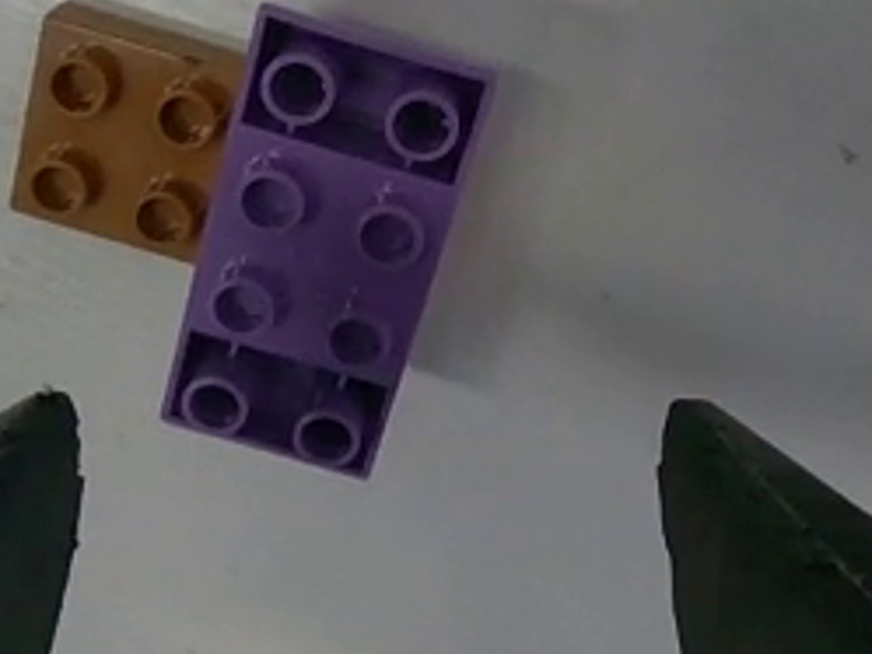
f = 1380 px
Is the purple brick seen at column 358, row 127 small enough across to fit a 0.7 in opening? -> No
How far is the purple brick seen at column 358, row 127 from where the picture was taken? Tell me briefly. -> Roughly 7.2 in.
